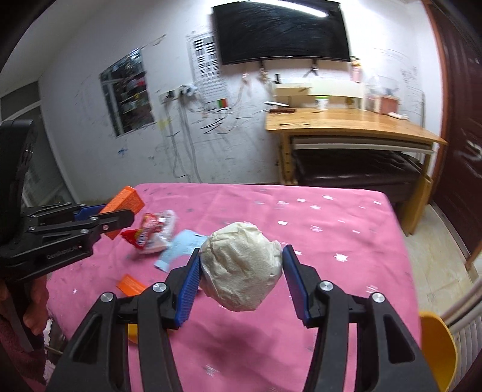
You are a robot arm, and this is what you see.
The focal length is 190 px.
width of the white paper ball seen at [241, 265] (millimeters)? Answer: 51
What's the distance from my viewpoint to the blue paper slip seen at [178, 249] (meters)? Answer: 0.232
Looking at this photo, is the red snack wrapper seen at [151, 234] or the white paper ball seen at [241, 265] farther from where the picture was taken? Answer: red snack wrapper
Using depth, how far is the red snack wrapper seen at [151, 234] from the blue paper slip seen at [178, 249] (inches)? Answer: 1.8
